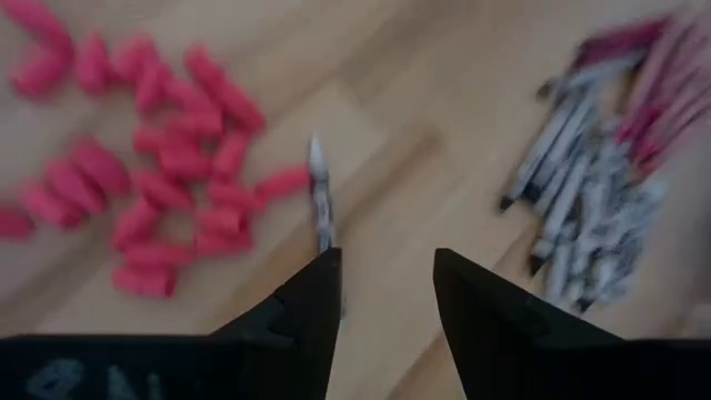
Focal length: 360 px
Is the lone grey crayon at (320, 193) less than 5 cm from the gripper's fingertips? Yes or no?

no

